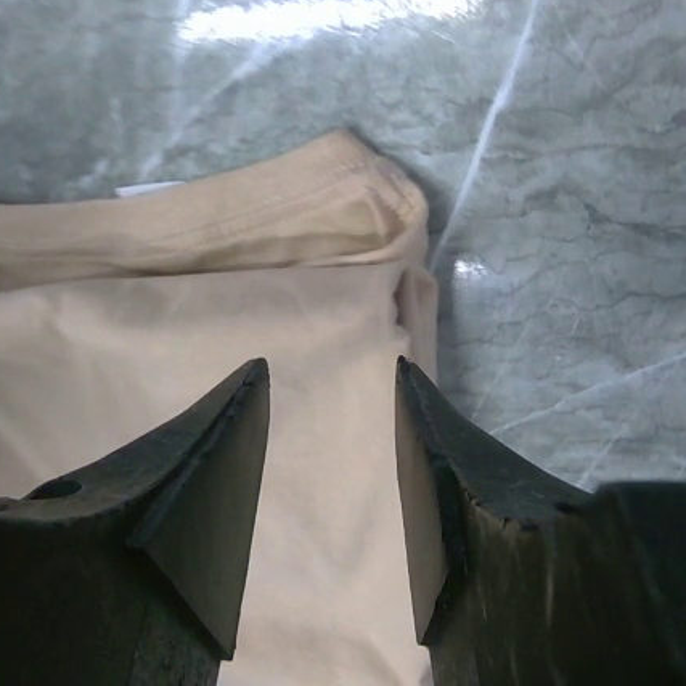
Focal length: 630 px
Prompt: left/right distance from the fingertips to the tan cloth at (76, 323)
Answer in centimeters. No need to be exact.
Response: Left: 9 centimeters.

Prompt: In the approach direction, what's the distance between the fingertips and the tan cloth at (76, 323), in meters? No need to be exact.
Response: 0.06 meters.

